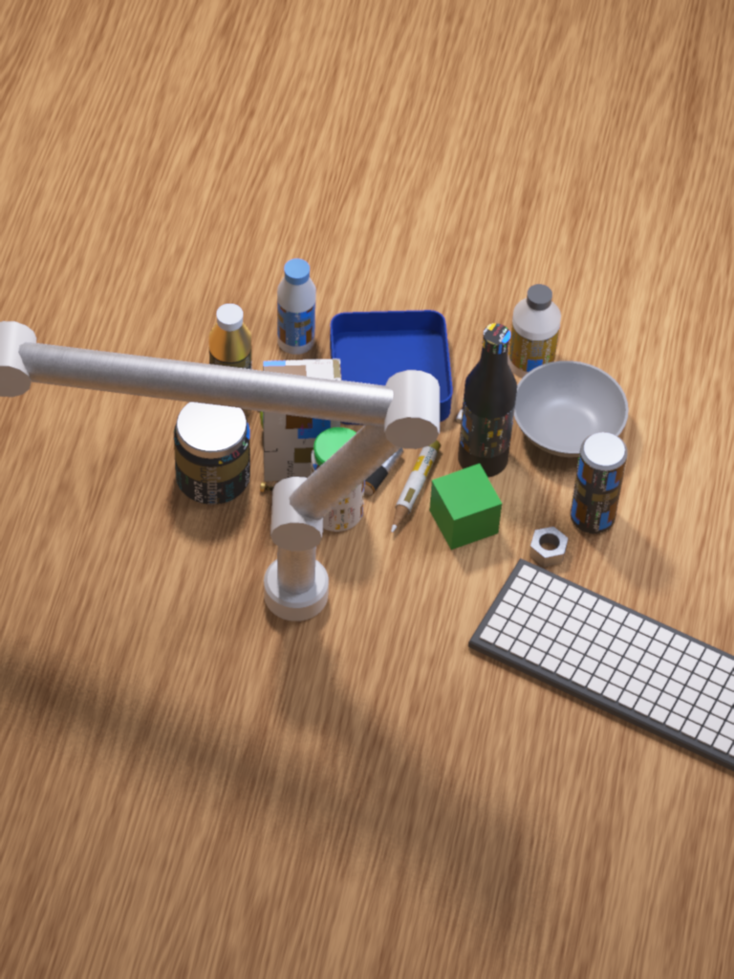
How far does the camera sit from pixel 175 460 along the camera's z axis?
3076 mm

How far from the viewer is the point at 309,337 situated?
3.216m

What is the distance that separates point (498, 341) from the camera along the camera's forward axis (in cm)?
295.7

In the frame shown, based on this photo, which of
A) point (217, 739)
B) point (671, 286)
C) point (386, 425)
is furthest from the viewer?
point (671, 286)

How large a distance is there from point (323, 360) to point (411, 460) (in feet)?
0.684

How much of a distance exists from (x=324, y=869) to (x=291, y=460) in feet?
1.668

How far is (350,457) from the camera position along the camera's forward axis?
2791 mm

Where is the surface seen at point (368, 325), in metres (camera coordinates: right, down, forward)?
(0.002, -0.199, 3.243)

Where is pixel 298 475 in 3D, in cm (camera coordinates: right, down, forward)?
(-8.0, -1.6, 311.5)

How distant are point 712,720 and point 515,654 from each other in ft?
0.750

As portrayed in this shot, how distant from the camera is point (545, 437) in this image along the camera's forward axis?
3165mm

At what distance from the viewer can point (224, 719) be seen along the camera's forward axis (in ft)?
9.621

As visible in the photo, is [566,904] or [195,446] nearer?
[566,904]

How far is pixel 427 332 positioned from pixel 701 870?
776 millimetres

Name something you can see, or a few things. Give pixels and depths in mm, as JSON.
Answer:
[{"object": "cube", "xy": [465, 507], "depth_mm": 3034}, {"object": "bottle", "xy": [488, 405], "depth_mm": 3021}]

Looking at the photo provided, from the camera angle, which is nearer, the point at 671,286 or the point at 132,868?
the point at 132,868

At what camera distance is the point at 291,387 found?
2756mm

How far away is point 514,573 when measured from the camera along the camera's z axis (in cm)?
304.0
